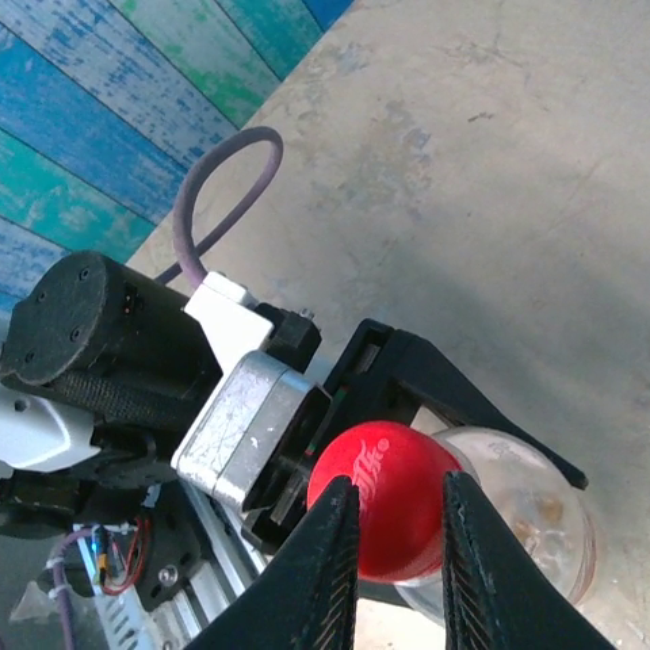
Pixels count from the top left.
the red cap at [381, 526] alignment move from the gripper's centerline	Left by 0.2 inches / down by 0.2 inches
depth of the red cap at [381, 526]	3.9 inches
